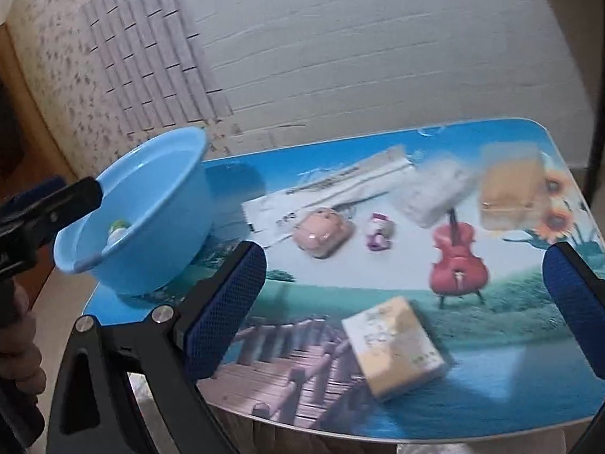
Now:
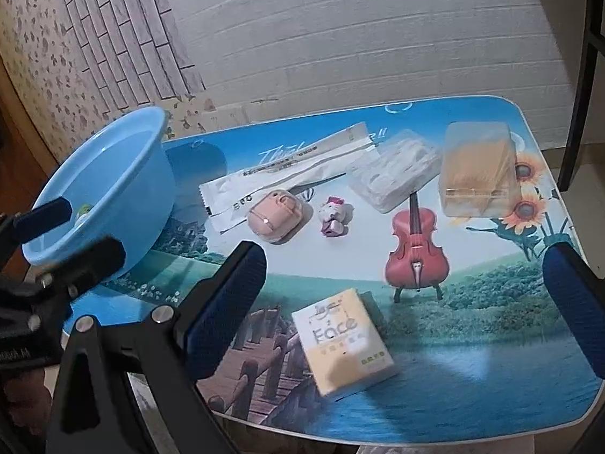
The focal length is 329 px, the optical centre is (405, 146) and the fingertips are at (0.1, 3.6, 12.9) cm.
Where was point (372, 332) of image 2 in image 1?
[422, 335]
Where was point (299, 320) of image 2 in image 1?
[350, 327]
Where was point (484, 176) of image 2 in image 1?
[518, 192]
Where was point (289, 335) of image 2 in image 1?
[337, 343]
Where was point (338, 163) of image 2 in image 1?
[379, 183]
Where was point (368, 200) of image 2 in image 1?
[409, 217]
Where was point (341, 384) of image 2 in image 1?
[393, 384]
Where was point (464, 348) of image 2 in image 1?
[506, 347]
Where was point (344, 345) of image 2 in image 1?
[396, 347]
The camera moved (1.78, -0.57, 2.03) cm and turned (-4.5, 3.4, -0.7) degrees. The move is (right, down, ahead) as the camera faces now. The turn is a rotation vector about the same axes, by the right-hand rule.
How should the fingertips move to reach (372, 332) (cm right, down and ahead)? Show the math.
Match in image 1: (422, 335)
Lens distortion: large, but it has little effect on this depth
Without the rotation = (422, 335) rotated by (4.5, -3.4, 0.7) degrees = (400, 302)
Disparity in y = 302 - 332 = -30 px
Pixels from centre = 302 - 146 = 156 px
Depth = (focal length * move down - pixels from centre * move ahead) / disparity = (329 * (-0.57) - 156 * 2.03) / (-30) = (-187.53 - 316.68) / (-30) = -504.21 / (-30) = 16.8 cm
Right of the camera: about -1.9 cm
Down from the camera: about 10.8 cm
From the fingertips = (right, down, depth) - fingertips = (-1.9, 10.8, 16.8) - (0.1, 3.6, 12.9) = (-2.0, 7.2, 3.9) cm
Would the fingertips close on that exact spot? no
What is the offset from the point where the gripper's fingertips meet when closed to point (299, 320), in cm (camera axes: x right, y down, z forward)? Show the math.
Match in image 1: (350, 327)
Lens distortion: too large to triangulate
Estimated depth: about 18.1 cm
Right of the camera: about -6.7 cm
Down from the camera: about 11.1 cm
From the fingertips = (right, down, depth) - fingertips = (-6.7, 11.1, 18.1) - (0.1, 3.6, 12.9) = (-6.8, 7.5, 5.2) cm
Would the fingertips close on that exact spot? no
